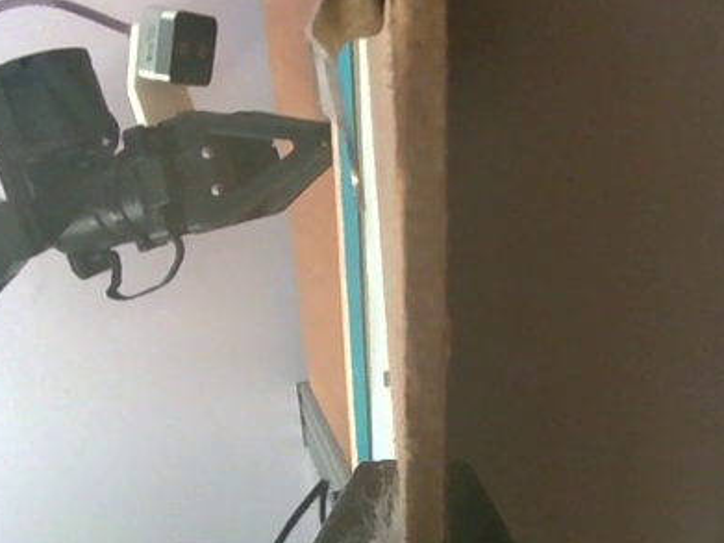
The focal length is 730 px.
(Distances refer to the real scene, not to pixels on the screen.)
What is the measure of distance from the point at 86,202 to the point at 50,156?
0.036 meters

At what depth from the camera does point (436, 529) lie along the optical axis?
0.069m

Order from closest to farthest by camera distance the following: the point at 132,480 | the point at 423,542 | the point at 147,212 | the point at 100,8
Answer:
the point at 423,542
the point at 147,212
the point at 100,8
the point at 132,480

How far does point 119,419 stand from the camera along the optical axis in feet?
2.618

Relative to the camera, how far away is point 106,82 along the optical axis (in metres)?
0.717

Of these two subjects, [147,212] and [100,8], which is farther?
[100,8]

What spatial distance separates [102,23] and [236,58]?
12.8 cm

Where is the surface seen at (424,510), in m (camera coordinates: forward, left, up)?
(0.068, -0.006, -0.022)

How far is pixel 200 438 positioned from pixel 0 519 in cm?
21.4

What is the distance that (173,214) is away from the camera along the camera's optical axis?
41.3 cm

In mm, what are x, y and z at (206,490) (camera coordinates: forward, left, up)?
(841, 173, -245)

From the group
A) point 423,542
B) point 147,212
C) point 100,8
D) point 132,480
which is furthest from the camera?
point 132,480

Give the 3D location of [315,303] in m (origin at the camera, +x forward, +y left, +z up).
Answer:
(0.667, 0.041, -0.028)

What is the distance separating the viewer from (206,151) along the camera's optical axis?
0.408 meters

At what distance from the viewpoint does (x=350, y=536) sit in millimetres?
71

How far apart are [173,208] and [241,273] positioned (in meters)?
0.383

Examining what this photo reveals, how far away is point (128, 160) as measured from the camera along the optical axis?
41.6 cm

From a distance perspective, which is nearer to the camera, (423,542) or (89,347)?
(423,542)

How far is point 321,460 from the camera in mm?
735

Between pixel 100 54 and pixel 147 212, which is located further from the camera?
pixel 100 54

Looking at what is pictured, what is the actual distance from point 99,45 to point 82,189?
0.324m

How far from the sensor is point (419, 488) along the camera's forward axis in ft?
0.223

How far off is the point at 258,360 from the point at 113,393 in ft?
0.501
